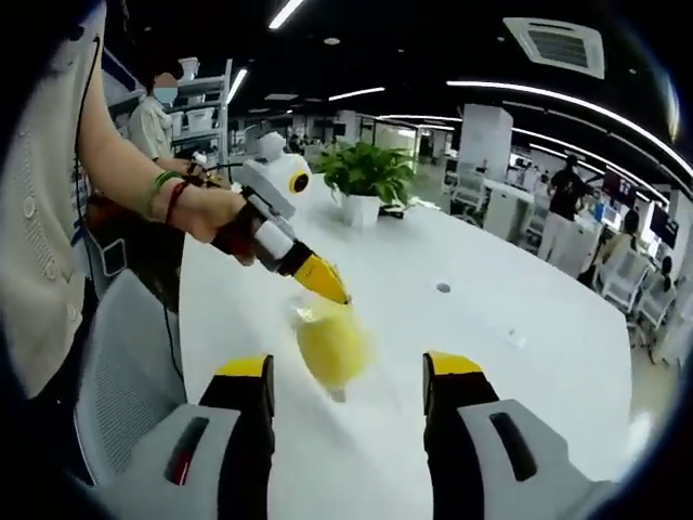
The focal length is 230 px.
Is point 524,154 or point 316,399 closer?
point 316,399

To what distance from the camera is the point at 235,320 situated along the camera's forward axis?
16.47 inches

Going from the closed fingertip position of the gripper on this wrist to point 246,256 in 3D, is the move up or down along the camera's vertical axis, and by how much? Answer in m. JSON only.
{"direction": "up", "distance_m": 0.056}

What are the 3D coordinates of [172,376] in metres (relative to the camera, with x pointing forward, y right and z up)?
(0.268, -0.303, -0.208)

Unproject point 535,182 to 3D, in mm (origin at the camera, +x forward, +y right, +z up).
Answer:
(3695, 4270, 1689)

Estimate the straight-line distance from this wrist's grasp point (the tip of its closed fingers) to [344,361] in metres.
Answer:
0.091

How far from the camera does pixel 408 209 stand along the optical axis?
1.142 metres

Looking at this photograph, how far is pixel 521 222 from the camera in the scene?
8.285ft

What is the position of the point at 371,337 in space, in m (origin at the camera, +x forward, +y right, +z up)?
(0.408, 0.045, -0.151)

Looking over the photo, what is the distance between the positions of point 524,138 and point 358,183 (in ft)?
20.202

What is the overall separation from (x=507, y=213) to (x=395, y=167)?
2.613 metres

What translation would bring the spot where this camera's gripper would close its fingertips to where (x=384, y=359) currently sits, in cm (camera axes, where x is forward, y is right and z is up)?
(23.5, 5.3, -12.1)

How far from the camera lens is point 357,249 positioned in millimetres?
719

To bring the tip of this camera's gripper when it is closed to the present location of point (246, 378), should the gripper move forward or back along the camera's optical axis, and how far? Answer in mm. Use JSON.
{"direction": "back", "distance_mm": 51}

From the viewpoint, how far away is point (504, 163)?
4.035 m

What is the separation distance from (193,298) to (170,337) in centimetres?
14.8

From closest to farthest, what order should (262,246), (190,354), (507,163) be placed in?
1. (262,246)
2. (190,354)
3. (507,163)

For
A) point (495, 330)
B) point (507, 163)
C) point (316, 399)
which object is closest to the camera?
point (316, 399)

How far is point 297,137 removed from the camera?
5498mm

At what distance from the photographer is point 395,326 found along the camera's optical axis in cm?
43.3

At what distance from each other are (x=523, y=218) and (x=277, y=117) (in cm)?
600.1

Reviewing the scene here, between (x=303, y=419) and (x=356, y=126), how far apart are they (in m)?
6.537

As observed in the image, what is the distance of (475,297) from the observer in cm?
51.6

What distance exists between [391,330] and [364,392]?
14.7 cm

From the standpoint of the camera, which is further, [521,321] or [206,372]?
[521,321]

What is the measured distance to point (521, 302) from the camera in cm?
48.7

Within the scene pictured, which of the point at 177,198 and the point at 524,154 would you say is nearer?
the point at 177,198
